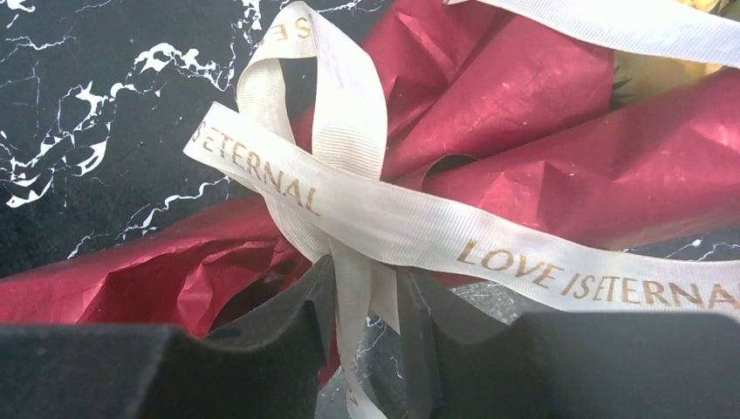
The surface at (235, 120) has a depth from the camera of 0.137 meters.
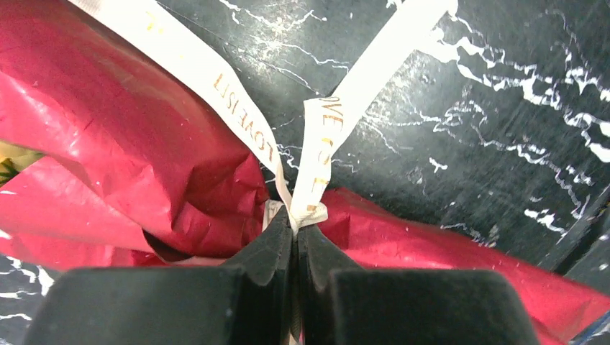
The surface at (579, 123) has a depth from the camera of 0.227 meters.
